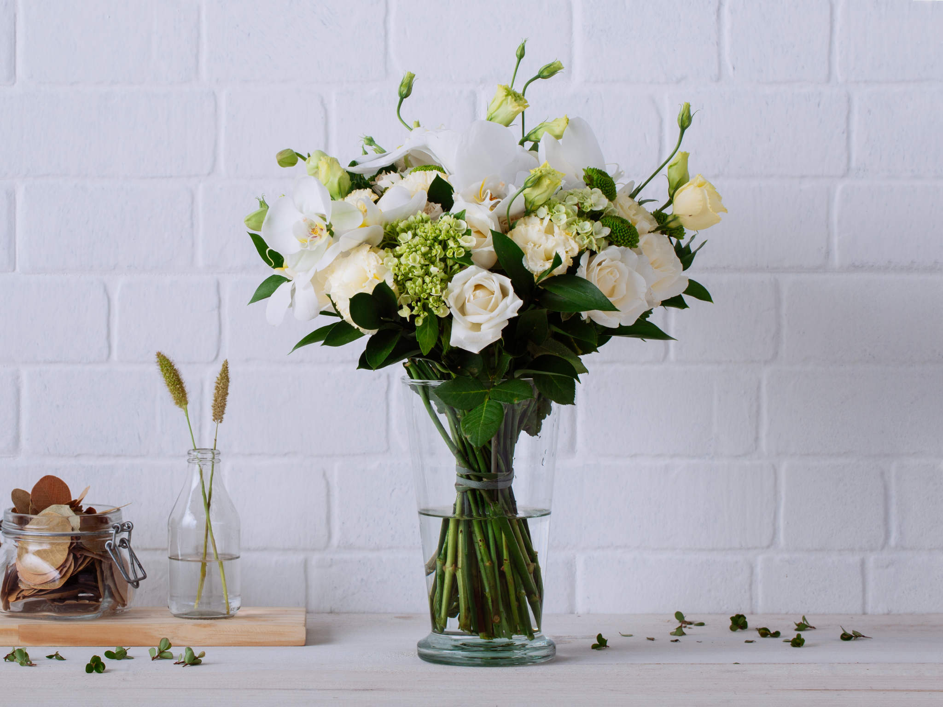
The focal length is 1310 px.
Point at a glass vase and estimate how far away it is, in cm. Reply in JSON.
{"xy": [482, 528], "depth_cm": 114.4}
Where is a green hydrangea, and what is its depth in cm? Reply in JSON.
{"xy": [425, 260], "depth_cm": 104.8}
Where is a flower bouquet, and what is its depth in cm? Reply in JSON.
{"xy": [481, 317], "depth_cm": 103.8}
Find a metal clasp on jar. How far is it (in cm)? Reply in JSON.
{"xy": [131, 555], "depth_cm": 127.8}
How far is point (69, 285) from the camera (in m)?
1.37
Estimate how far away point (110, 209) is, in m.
1.37
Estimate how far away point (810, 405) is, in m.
1.37
